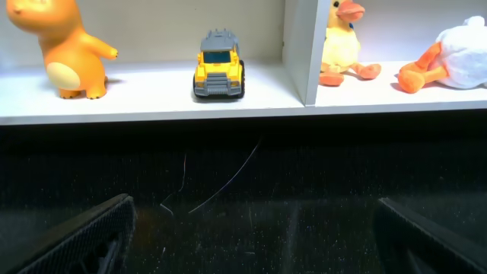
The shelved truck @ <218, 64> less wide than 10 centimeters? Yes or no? yes
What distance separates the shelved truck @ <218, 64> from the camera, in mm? 289 millimeters
